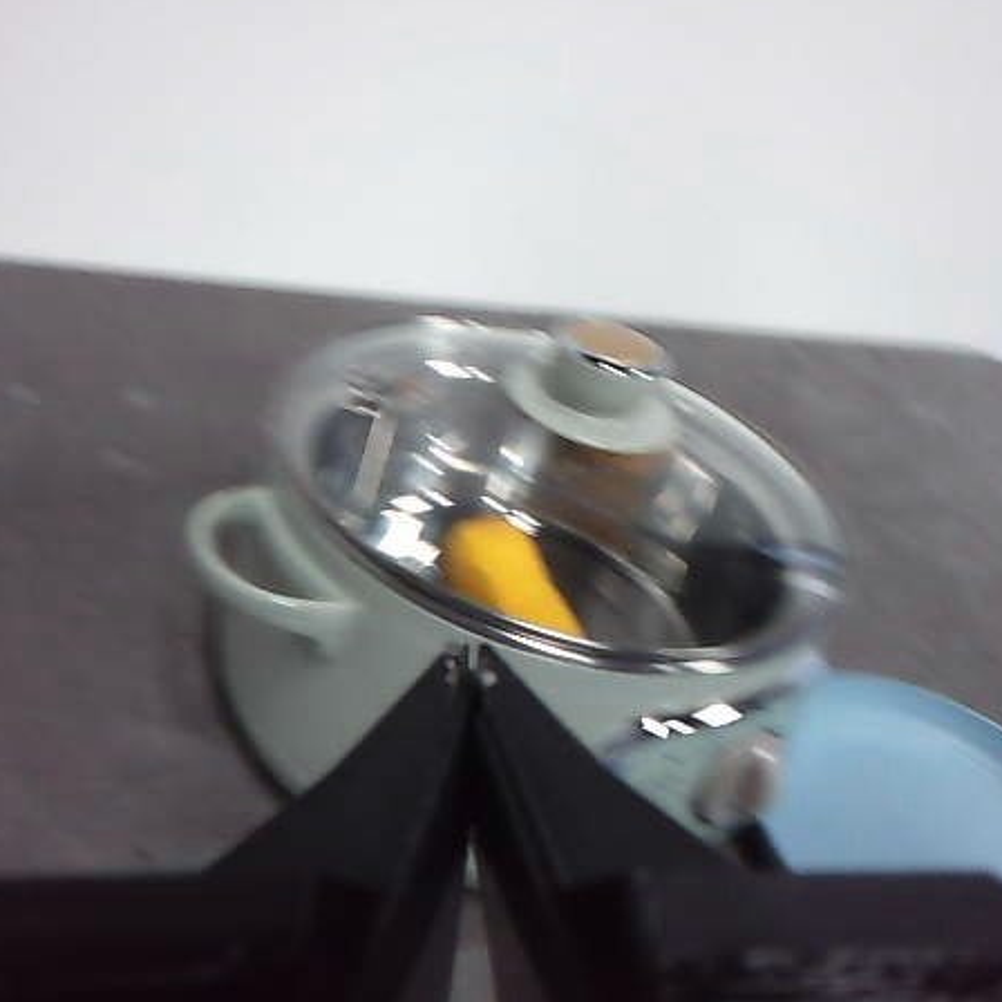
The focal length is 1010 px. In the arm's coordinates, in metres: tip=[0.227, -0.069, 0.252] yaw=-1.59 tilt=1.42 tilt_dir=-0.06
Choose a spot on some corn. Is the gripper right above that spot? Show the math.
Corn: at (508, 569)
Spot straight below the gripper: below the image
Gap right in the image ~ 0.052 m
Gap up in the image ~ 0.246 m
Image right, in the arm's axes = (cos(yaw), sin(yaw)) = (cos(-1.59), sin(-1.59)) = (-0.019, -1.000)
Image up, in the arm's axes = (-sin(yaw), cos(yaw)) = (1.000, -0.019)
Move = gap right * image right + gap up * image up = 0.052 * (-0.019, -1.000) + 0.246 * (1.000, -0.019) = (0.245, -0.057) m
Target = tip + move = (0.227, -0.069) + (0.245, -0.057) = (0.472, -0.126) m
Length of the move = sqrt(0.245**2 + (-0.057)**2) = 0.252 m
Lined up (within 0.02 m)? 0.252 >= 0.02, so no
